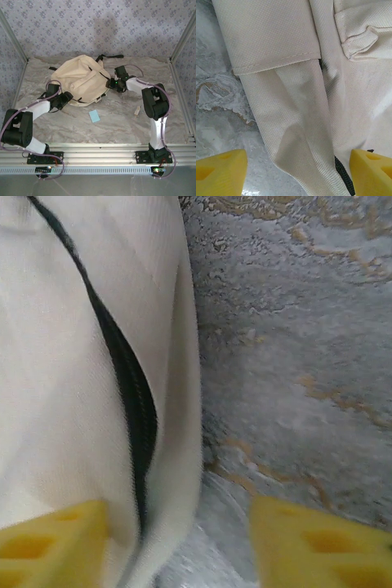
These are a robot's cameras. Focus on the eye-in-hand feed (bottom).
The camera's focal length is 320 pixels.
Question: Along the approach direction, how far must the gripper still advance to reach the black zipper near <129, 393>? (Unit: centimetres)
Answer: Close to 1.4 centimetres.

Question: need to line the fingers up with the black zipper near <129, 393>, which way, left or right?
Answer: For the black zipper near <129, 393>, it's left.

